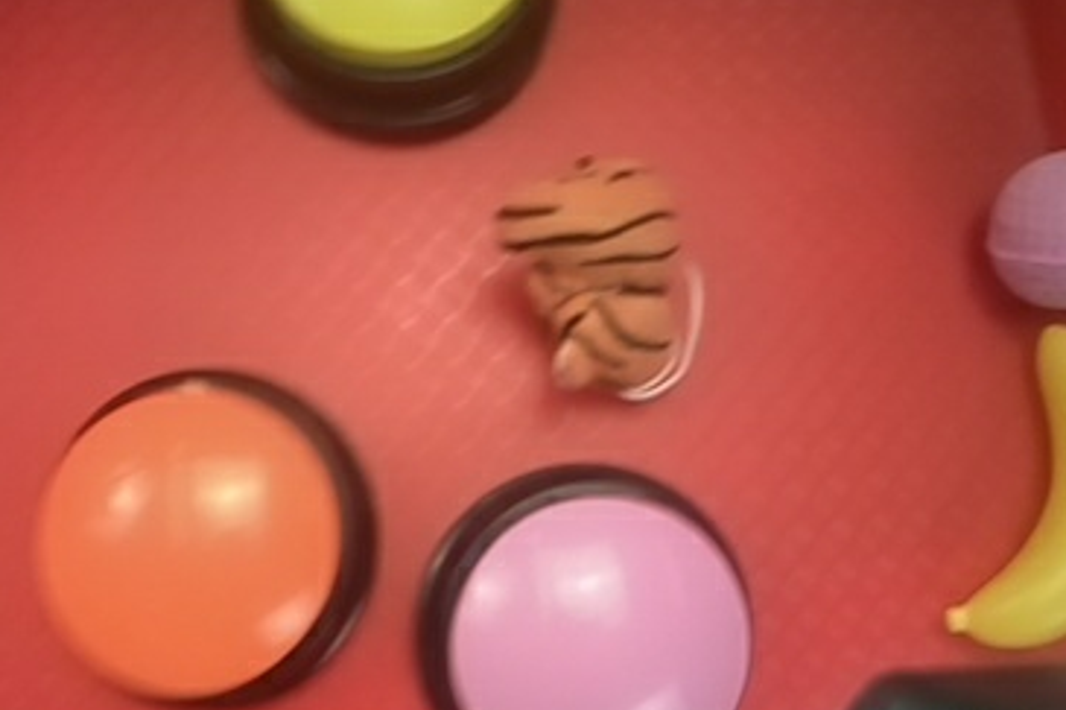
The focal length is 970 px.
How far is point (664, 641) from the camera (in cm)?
22.6
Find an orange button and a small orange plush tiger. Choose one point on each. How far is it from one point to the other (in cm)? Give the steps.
Orange button: pixel (191, 518), depth ≈ 22.6 cm
Small orange plush tiger: pixel (611, 284), depth ≈ 23.0 cm
Gap in the image plane ≈ 11.4 cm
Depth gap = 23.0 − 22.6 = 0.4 cm
Total distance = √(gap in the image plane² + depth gap²) = √(11.4² + 0.4²) = 11.4 cm
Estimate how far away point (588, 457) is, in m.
0.259
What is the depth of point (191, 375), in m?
0.242
